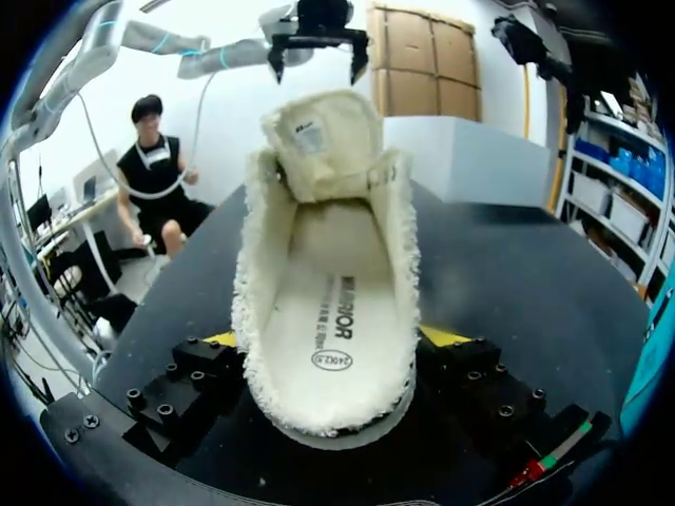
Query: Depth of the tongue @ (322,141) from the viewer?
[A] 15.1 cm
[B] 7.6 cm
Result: A
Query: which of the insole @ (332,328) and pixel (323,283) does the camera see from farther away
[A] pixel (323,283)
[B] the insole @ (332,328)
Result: A
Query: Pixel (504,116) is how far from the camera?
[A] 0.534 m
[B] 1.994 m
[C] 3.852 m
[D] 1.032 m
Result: D
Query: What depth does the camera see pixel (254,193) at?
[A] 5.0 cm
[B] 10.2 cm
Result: B
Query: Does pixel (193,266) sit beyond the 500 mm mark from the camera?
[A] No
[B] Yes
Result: A
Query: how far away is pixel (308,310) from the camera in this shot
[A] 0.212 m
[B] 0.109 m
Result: B
